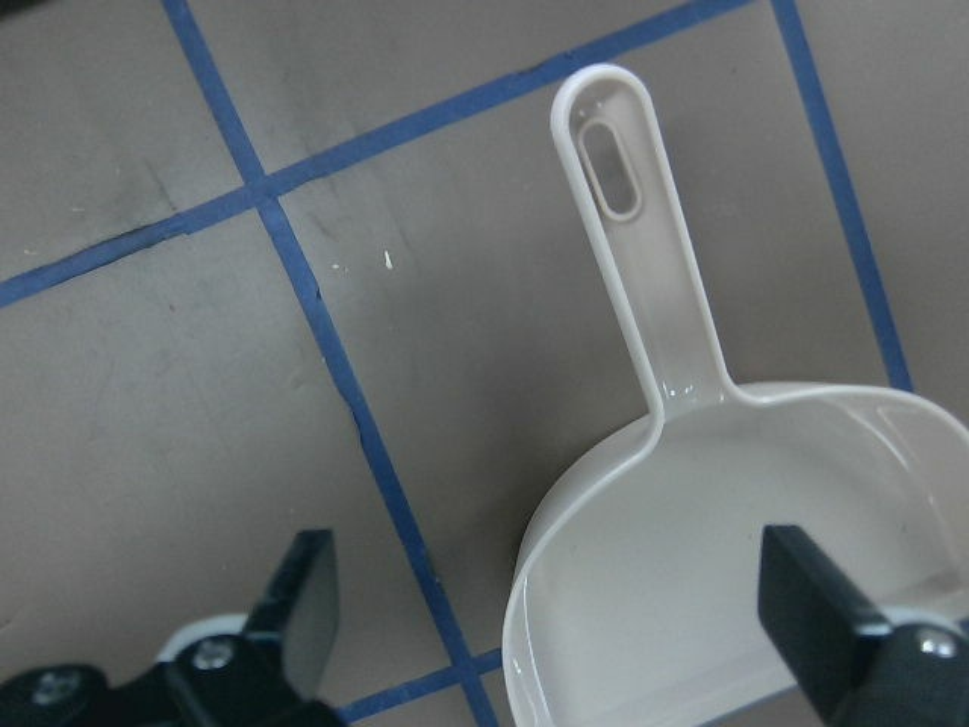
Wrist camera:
Query: Turning the photo upside down by flipping it top to bottom, on which side would the dustpan appear, left or right?
(A) right (B) left
Result: (A) right
Query: When handing tools across in bottom-to-top image order, which of the handle or the dustpan passes over last?
(A) the handle (B) the dustpan
Result: (A) the handle
Query: In which direction, right or left, would the dustpan travel across the frame if it were brought toward the middle?
(A) left (B) right
Result: (A) left
